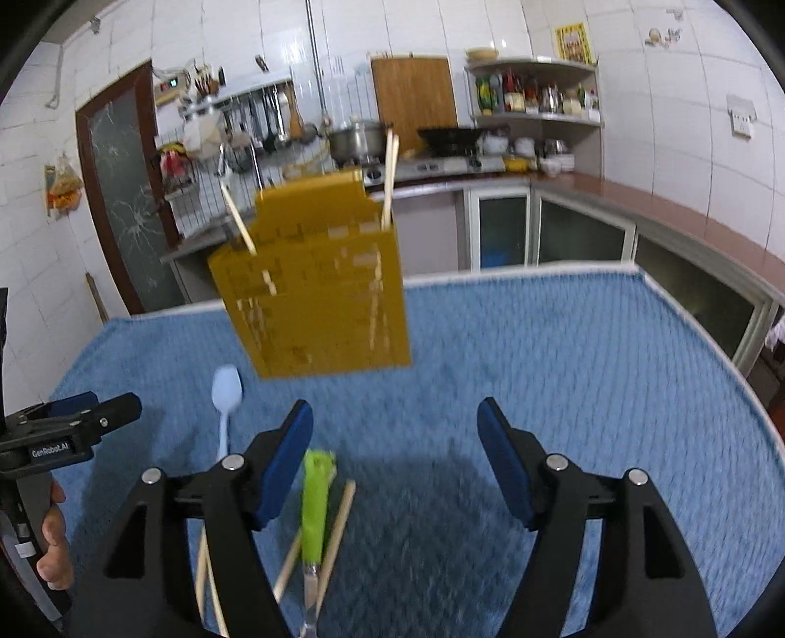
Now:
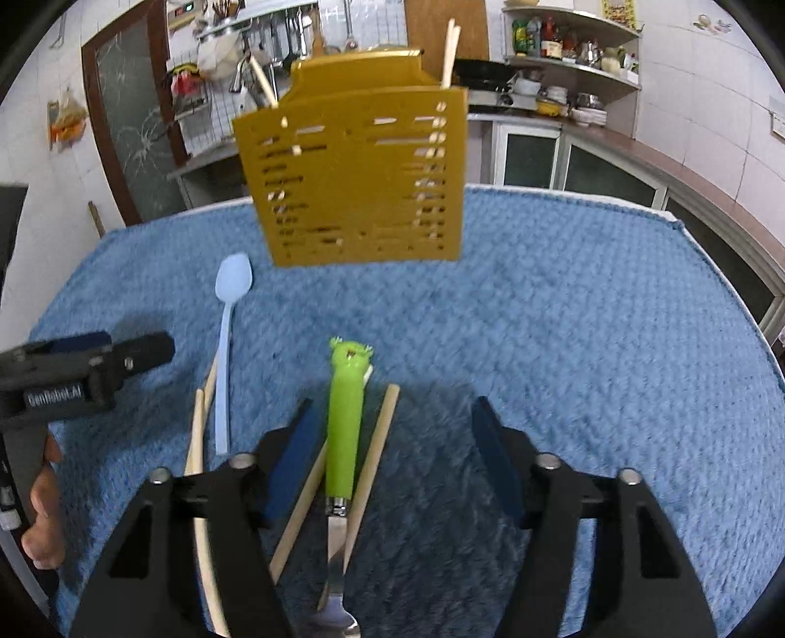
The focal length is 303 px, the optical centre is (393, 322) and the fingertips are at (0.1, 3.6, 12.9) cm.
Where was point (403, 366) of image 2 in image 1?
[360, 466]
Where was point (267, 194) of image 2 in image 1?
[243, 318]
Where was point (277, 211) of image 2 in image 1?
[255, 334]
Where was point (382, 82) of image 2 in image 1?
[331, 211]
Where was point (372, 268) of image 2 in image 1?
[338, 379]
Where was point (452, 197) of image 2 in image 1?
[395, 318]
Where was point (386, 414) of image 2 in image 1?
[345, 504]
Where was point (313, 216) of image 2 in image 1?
[284, 338]
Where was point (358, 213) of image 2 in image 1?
[320, 334]
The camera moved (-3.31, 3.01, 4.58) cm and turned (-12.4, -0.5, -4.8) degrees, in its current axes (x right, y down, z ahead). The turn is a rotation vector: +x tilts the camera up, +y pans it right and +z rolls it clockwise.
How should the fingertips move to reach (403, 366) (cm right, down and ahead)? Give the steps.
In image 1: (360, 466)
Lens distortion: too large to triangulate
Depth ≈ 16.1 cm
Right of the camera = (x − centre x) × depth ÷ focal length = (403 − 393) × 16.1 ÷ 303 = 0.5 cm
Down from the camera = (y − centre y) × depth ÷ focal length = (366 − 322) × 16.1 ÷ 303 = 2.3 cm
Offset = (right, down, depth) − fingertips = (0.5, 2.3, 16.1) − (0.1, 3.6, 12.9) = (0.4, -1.3, 3.2) cm
Between the fingers? no
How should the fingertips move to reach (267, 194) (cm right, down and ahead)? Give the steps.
In image 1: (243, 318)
Lens distortion: too large to triangulate
Depth ≈ 18.7 cm
Right of the camera ≈ -8.9 cm
Down from the camera ≈ -9.1 cm
Offset = (right, down, depth) − fingertips = (-8.9, -9.1, 18.7) − (0.1, 3.6, 12.9) = (-9.0, -12.7, 5.8) cm
Between the fingers? no
